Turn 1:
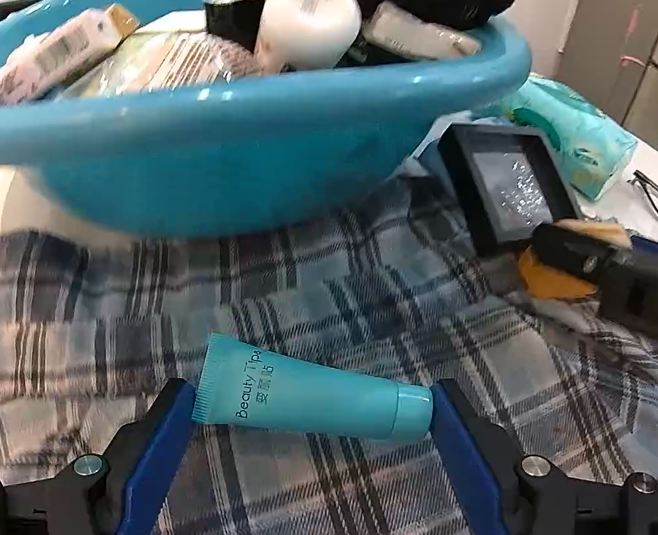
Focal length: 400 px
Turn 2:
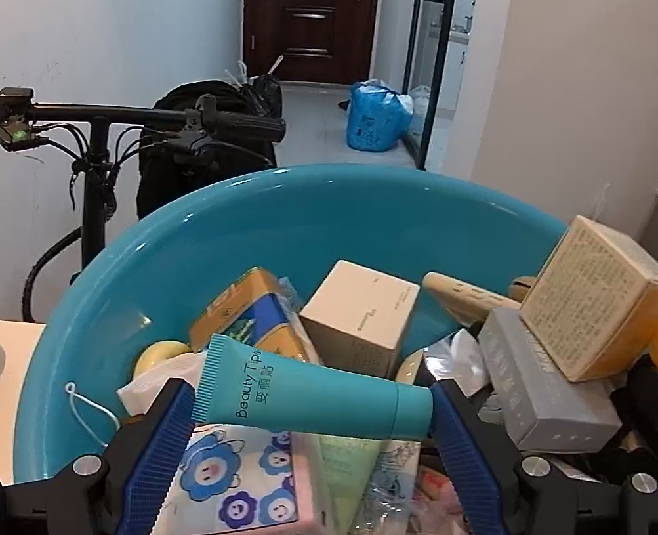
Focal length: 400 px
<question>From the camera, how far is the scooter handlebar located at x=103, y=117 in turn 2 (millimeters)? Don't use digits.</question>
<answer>Four hundred thirteen millimetres</answer>
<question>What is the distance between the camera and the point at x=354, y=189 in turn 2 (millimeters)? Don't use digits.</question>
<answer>Two hundred seventy-eight millimetres</answer>
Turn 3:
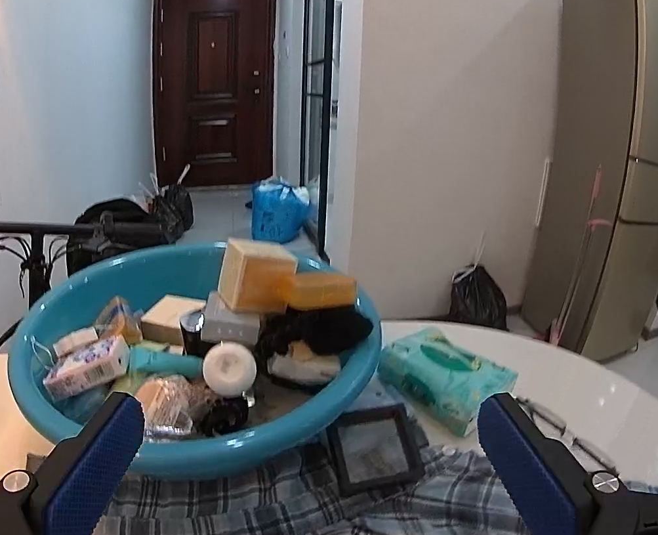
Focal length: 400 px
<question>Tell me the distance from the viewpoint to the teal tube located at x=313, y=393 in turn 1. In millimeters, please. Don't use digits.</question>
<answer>One hundred nine millimetres</answer>
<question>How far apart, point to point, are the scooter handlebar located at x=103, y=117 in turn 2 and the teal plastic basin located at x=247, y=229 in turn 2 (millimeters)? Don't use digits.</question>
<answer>Three hundred twenty millimetres</answer>
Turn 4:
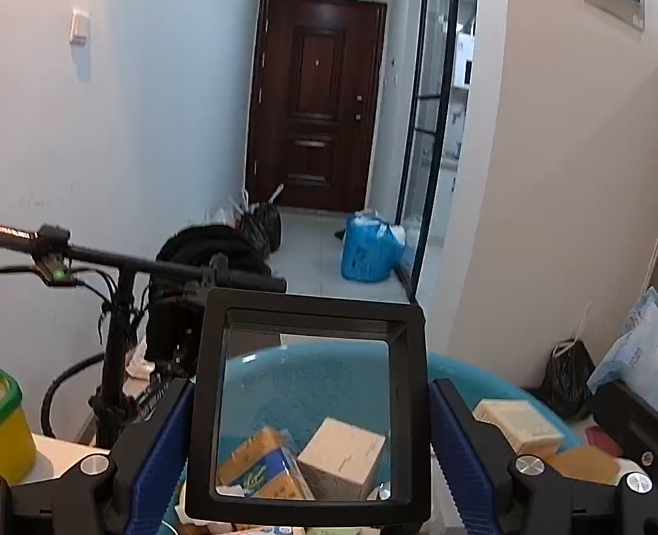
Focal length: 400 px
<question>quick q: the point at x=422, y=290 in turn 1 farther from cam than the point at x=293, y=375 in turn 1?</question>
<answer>Yes</answer>
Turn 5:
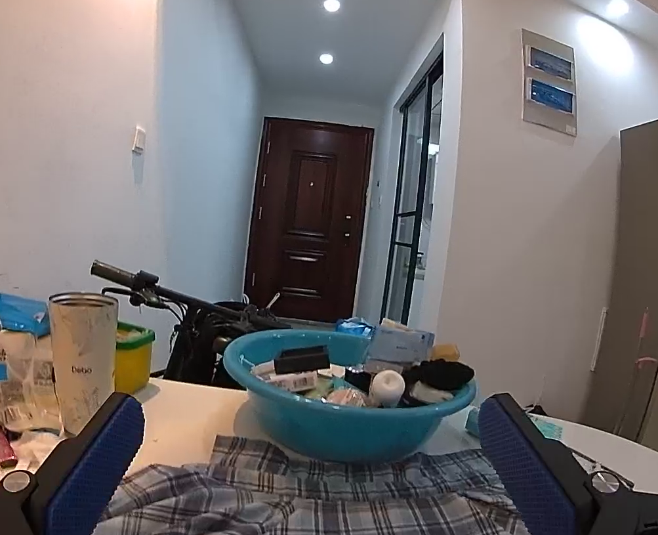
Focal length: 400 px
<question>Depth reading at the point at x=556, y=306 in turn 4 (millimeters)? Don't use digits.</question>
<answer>One thousand four hundred twenty-eight millimetres</answer>
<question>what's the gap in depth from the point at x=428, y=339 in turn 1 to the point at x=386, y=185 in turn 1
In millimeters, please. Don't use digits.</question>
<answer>Forty millimetres</answer>
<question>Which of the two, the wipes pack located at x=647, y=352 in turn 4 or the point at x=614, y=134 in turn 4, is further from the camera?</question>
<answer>The point at x=614, y=134 in turn 4</answer>
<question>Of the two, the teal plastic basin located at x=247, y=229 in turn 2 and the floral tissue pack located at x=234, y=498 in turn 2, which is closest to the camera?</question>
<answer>The floral tissue pack</answer>
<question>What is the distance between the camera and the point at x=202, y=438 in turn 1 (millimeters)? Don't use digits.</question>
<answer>One hundred twenty-three millimetres</answer>
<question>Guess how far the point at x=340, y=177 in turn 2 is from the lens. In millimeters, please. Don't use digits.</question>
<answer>Two hundred seventy-five millimetres</answer>
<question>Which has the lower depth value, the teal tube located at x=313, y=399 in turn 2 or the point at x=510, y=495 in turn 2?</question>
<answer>The point at x=510, y=495 in turn 2</answer>
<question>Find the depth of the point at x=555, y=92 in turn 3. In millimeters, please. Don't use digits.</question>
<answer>One thousand four hundred eighty-six millimetres</answer>
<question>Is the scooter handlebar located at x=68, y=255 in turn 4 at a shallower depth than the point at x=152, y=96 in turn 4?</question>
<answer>Yes</answer>
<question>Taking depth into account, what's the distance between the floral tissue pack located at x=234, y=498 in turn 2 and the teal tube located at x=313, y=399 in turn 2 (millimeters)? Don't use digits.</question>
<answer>Forty millimetres</answer>
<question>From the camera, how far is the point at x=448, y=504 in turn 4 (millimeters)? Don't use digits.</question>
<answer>One hundred ninety-four millimetres</answer>
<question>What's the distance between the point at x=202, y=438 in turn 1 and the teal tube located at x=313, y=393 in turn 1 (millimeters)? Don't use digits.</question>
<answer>Forty-seven millimetres</answer>
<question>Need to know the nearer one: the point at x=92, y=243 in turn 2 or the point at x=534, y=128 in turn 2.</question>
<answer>The point at x=92, y=243 in turn 2</answer>
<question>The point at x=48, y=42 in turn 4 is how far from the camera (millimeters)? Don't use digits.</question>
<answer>Six hundred ninety-seven millimetres</answer>
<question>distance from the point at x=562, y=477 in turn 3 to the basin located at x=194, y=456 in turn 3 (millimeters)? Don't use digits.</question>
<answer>One hundred ninety-seven millimetres</answer>
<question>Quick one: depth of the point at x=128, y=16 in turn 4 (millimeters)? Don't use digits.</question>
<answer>One thousand fifty-nine millimetres</answer>
